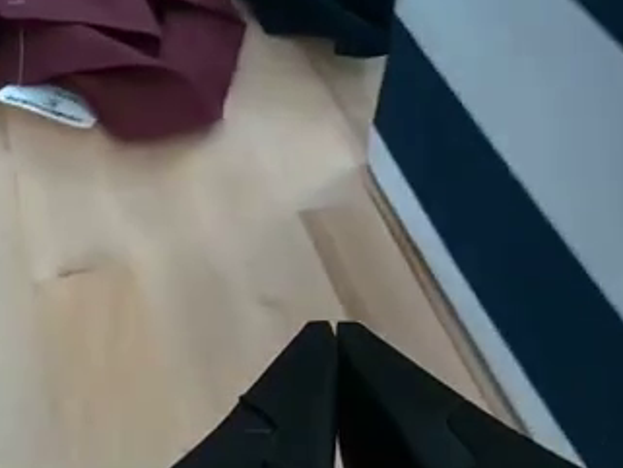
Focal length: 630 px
<question>From this vantage point, how far off is the paper tag at (43, 103), in m?</question>
<answer>About 0.329 m.</answer>
<question>From this vantage point, how far off is the point at (429, 432), in m?</question>
<answer>About 0.067 m.</answer>
<question>From this vantage point, how far off is the point at (253, 200), in m?</question>
<answer>About 0.330 m.</answer>
<question>From this vantage point, how far off is the point at (309, 451), in m?</question>
<answer>About 0.062 m.</answer>
<question>From this vantage point, how far off is the point at (511, 373), in m?</question>
<answer>About 0.276 m.</answer>
<question>From this vantage point, how far off is the point at (548, 290), in m?</question>
<answer>About 0.242 m.</answer>
